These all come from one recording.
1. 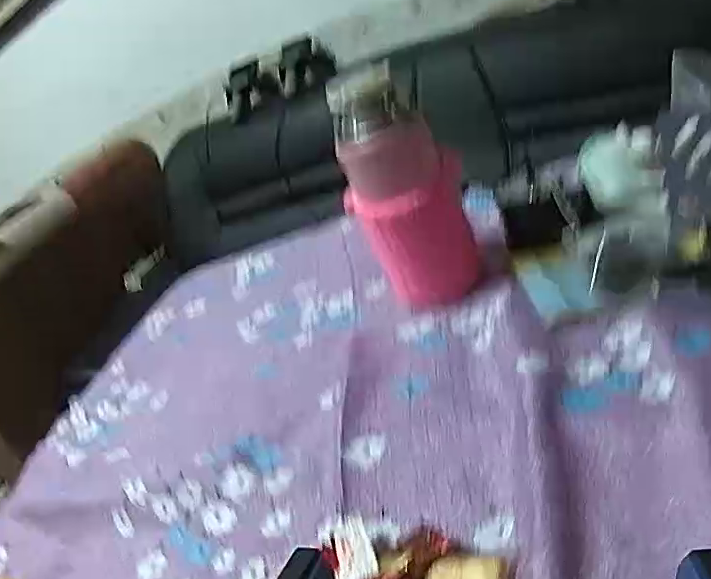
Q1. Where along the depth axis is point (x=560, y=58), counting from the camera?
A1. 124.9 cm

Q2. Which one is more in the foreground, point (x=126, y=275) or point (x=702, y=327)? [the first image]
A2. point (x=702, y=327)

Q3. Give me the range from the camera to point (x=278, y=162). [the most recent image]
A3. 153.0 cm

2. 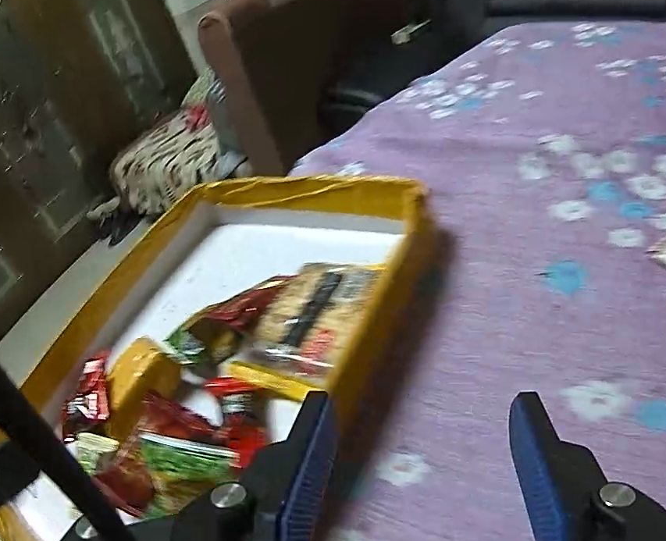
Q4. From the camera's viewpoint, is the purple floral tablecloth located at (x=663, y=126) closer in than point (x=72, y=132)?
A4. yes

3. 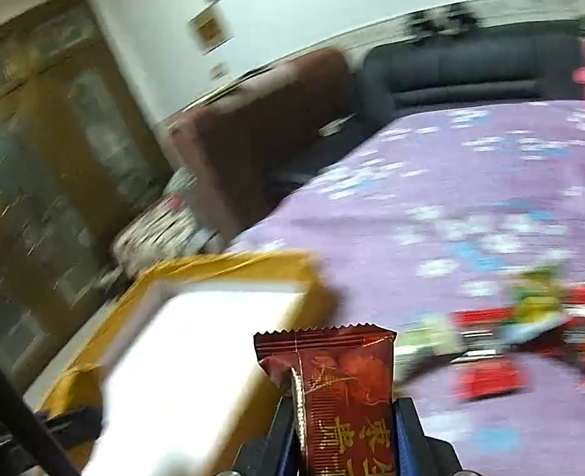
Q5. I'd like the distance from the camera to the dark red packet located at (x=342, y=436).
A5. 9.2 cm

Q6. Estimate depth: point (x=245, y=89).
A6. 140.1 cm

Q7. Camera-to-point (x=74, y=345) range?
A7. 244.5 cm

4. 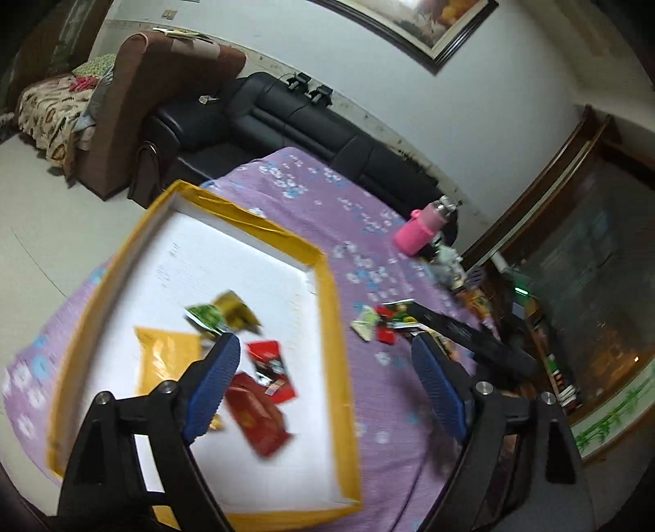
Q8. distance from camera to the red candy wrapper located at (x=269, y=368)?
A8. 21.0 cm

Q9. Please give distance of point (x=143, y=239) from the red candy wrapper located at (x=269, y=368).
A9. 17.5 cm

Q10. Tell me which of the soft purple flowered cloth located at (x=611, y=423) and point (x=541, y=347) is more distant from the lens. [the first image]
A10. point (x=541, y=347)

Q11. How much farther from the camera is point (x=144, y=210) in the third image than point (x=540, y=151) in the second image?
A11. 280.3 cm

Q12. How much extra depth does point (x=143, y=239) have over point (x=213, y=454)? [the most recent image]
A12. 6.2 cm

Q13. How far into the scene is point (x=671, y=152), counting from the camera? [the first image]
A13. 32.7 cm

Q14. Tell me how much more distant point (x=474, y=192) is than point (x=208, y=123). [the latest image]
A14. 59.5 cm

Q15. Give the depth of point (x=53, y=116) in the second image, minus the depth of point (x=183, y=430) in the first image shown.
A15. 200.2 cm

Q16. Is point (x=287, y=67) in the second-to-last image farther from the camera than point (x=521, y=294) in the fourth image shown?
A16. yes

